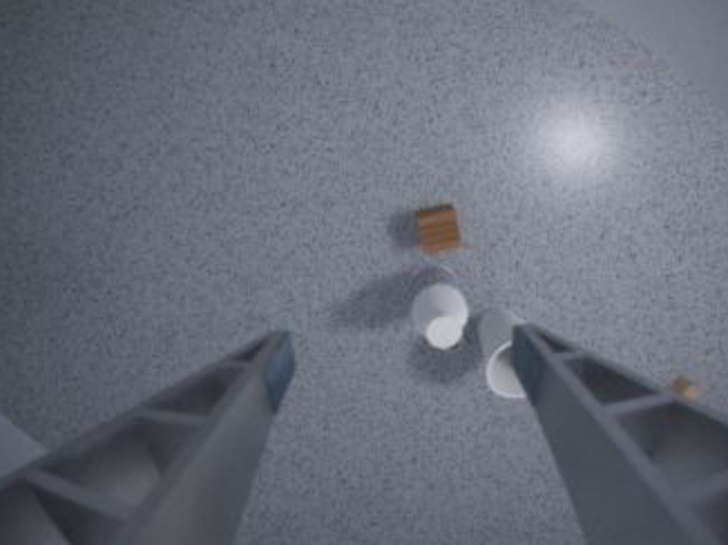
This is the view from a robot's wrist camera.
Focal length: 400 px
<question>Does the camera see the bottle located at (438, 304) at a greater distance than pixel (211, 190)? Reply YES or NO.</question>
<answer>NO</answer>
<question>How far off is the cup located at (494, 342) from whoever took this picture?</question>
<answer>0.368 meters</answer>
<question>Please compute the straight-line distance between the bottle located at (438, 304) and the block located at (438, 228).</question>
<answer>0.080 meters</answer>
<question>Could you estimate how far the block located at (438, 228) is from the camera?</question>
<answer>0.377 meters</answer>
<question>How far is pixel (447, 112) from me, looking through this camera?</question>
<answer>0.377 meters</answer>
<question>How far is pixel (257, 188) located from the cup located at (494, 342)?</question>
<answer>0.294 meters</answer>
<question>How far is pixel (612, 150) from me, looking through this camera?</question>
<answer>0.370 meters</answer>
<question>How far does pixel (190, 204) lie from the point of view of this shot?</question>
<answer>0.429 meters</answer>
